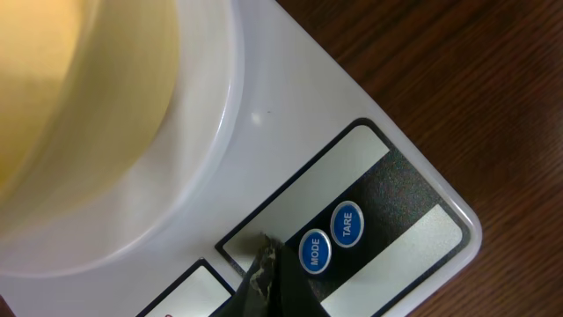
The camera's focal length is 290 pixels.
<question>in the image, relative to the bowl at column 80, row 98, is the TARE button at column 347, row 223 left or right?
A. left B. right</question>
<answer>B. right</answer>
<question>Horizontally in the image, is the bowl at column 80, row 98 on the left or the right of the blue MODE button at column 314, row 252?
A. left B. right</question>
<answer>A. left</answer>
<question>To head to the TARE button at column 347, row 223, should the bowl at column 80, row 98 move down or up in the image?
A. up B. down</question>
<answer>B. down</answer>
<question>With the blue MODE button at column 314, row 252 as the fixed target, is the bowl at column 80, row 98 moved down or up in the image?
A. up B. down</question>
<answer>B. down</answer>
